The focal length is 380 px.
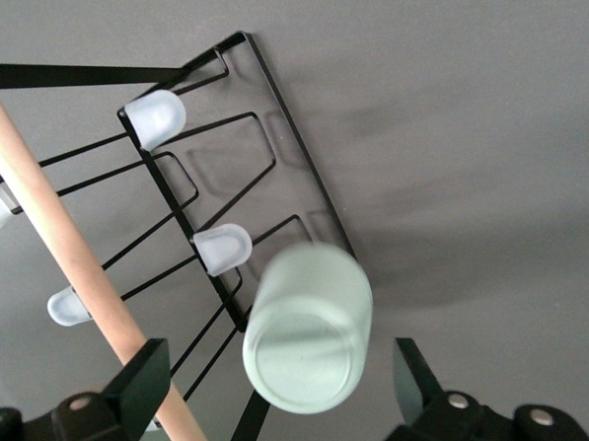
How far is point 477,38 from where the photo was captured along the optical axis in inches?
9.96

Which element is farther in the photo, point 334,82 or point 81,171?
point 81,171

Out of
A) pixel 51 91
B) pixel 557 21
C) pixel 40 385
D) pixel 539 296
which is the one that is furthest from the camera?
pixel 40 385

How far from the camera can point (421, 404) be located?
0.372ft

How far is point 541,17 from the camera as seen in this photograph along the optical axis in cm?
24.1

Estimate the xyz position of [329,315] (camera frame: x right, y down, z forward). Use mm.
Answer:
(15, 40, 161)

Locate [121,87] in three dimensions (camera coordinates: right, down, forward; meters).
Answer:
(-0.146, -0.112, 0.321)

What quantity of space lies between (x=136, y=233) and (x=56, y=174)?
3.77 inches

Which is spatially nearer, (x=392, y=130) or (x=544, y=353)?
(x=392, y=130)

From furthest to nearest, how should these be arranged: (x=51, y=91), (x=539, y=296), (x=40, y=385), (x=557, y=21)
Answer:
(x=40, y=385) > (x=51, y=91) > (x=539, y=296) > (x=557, y=21)

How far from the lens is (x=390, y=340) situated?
0.345 meters

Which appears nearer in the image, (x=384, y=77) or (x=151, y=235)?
(x=384, y=77)

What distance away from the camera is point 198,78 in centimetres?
30.3

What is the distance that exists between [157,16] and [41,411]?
500 millimetres

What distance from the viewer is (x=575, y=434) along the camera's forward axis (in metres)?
0.090

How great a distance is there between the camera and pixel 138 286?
1.265ft

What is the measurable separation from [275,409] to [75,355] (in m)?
0.241

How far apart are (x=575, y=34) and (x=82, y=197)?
16.39 inches

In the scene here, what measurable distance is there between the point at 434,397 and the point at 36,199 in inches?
6.58

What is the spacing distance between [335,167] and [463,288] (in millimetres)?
146

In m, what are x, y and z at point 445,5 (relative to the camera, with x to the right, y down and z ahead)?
(0.101, -0.144, 0.251)

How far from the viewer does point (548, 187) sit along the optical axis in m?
0.274

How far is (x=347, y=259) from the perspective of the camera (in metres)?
0.264
